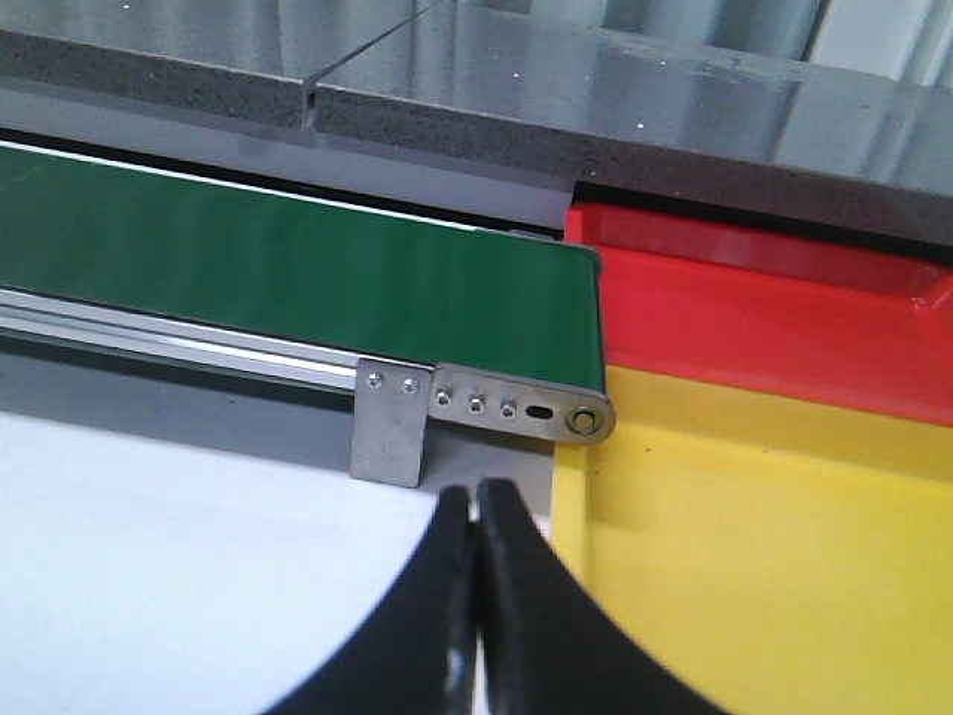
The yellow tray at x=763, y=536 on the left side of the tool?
No
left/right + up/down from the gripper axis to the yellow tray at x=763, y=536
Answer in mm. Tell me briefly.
Move 135 millimeters right and 141 millimeters down.
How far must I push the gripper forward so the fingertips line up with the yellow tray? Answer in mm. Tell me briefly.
201 millimeters more.
